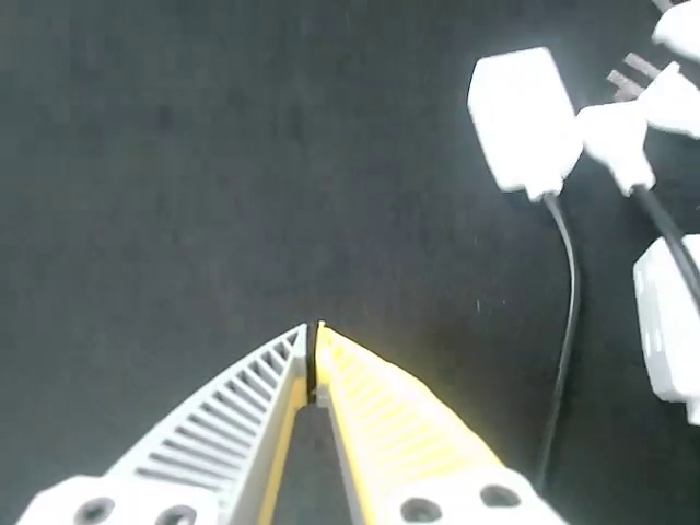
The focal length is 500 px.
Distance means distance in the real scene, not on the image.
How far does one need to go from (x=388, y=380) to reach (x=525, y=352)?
0.09m

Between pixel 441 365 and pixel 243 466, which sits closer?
pixel 243 466

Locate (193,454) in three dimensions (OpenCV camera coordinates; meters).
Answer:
(-0.024, 0.033, 0.084)

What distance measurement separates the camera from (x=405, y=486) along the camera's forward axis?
75mm

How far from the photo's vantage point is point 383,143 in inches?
8.32

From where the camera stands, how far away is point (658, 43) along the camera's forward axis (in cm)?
20.8

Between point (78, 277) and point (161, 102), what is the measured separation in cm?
8.8

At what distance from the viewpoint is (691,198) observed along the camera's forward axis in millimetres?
187

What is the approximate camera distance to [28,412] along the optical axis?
19.8cm

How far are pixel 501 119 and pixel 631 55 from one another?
7.0 cm

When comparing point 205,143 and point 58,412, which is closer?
point 58,412

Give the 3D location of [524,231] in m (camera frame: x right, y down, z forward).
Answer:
(0.072, -0.010, 0.192)

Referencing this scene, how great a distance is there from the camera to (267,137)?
0.22 meters

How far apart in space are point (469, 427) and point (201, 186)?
0.477ft

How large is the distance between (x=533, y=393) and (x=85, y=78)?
244 mm

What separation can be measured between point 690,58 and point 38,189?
0.28 m

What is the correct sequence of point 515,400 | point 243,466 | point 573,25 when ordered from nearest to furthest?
point 243,466, point 515,400, point 573,25

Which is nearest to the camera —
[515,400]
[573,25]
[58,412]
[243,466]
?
[243,466]

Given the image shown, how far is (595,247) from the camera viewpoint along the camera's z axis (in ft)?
0.61

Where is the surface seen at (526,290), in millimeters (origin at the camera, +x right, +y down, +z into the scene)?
(70, 13, 185)

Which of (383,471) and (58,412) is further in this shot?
(58,412)

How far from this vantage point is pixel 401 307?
190mm

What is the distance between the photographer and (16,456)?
0.634 feet
